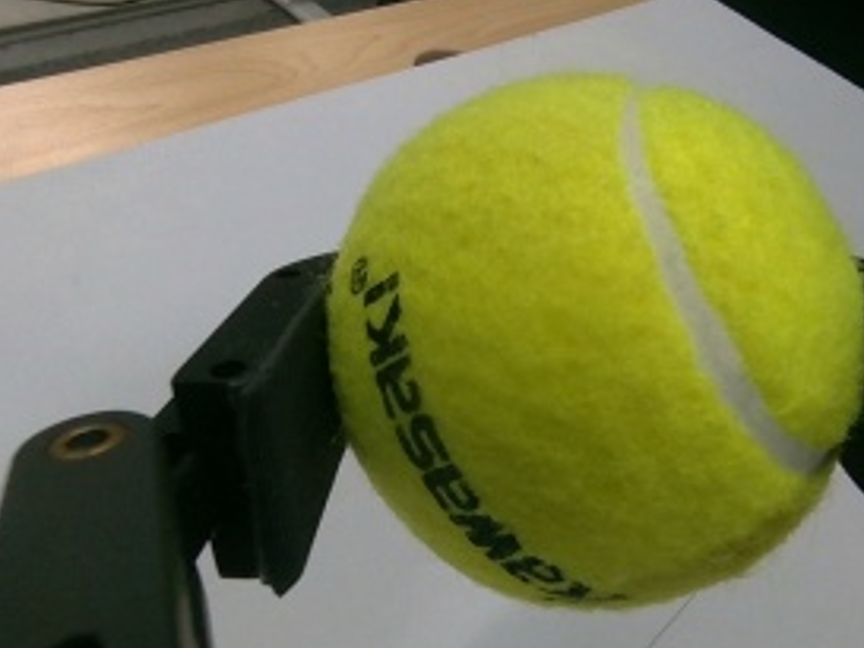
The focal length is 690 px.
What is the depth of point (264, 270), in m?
0.279
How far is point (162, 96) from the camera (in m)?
0.371
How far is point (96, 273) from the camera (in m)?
0.261
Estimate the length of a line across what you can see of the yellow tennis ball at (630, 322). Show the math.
Actual size ≈ 5.4 cm
Edge pixels: (359, 458), (835, 220)
Size in pixels = √((835 - 359)² + (458 - 220)²) = 532 px
